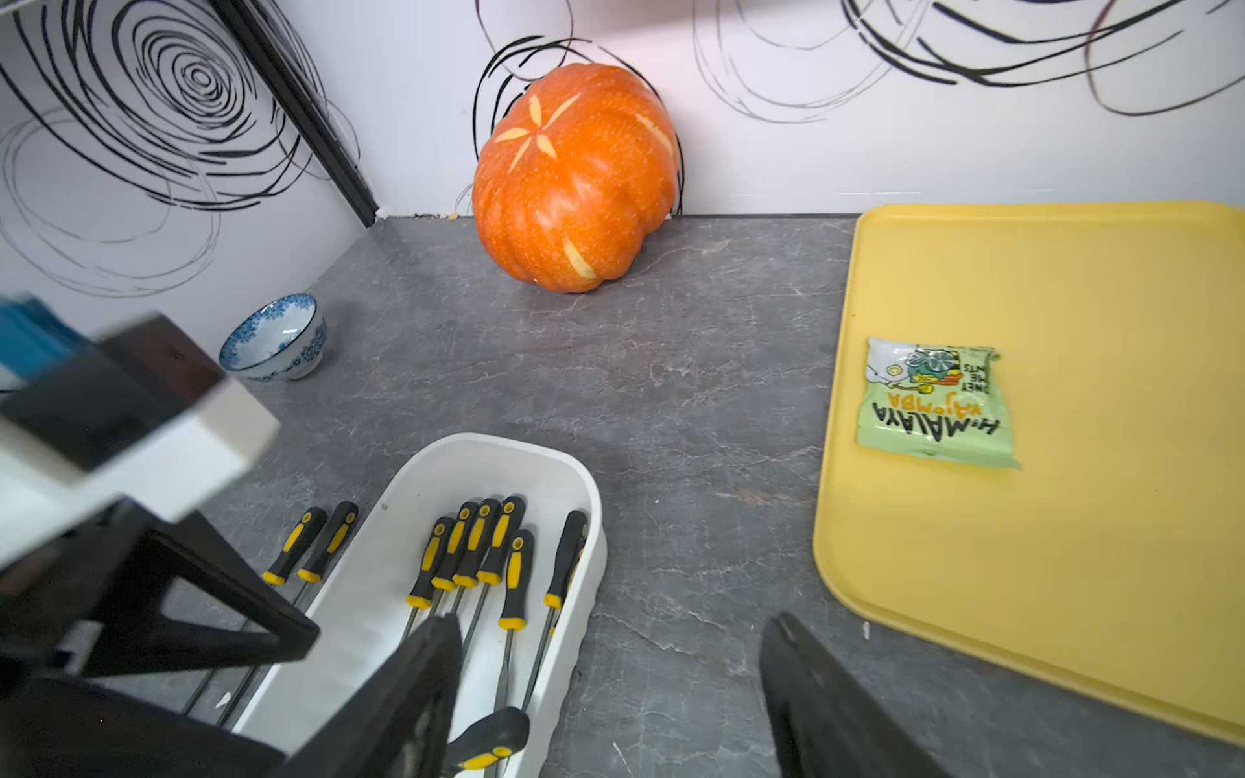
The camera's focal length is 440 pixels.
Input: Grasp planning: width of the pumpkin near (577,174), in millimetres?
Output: 194
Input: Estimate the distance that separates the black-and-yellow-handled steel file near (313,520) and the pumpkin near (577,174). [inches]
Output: 14.5
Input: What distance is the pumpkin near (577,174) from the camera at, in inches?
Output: 15.4
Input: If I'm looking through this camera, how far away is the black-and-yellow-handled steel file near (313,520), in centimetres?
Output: 38.2
